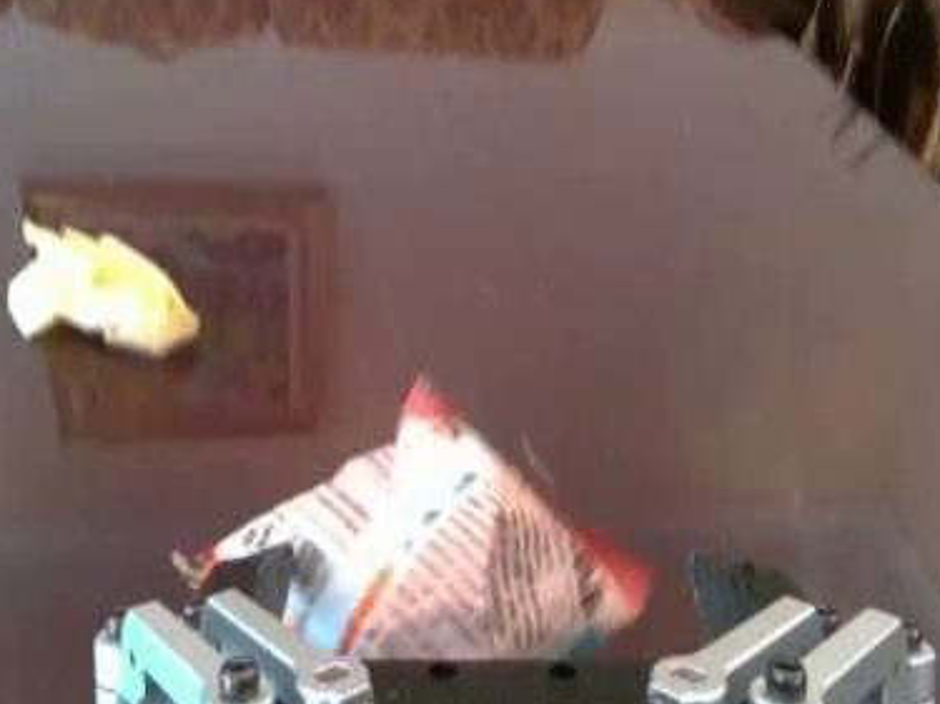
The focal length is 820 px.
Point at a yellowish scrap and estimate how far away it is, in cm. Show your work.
Pixel: (101, 294)
Edges: (12, 276), (195, 310)
Apparent size = √((195 - 12)² + (310 - 276)²) = 186 px
True size ≈ 8.1 cm
Distance = focal length × true size / apparent size = 820 × 8.1 / 186 = 35.7 cm
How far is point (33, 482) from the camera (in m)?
0.288
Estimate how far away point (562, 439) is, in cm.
33.7
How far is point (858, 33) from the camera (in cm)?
118.4
